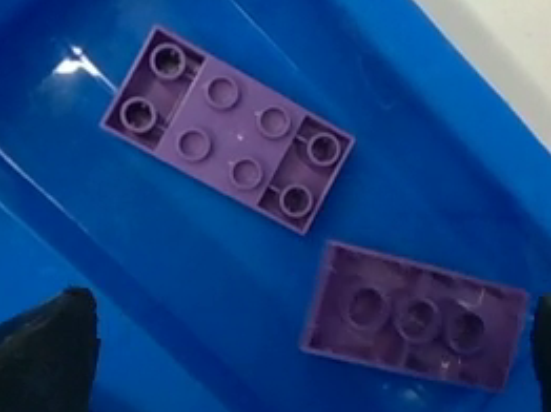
**Question:** So the gripper opens to 1.8 cm. Is the purple lego at (388, 312) narrow enough for it?
**Answer:** No

**Question:** right or left: to end up in the horizontal centre of the frame, which way does the purple lego at (388, 312) move?
**Answer:** Left

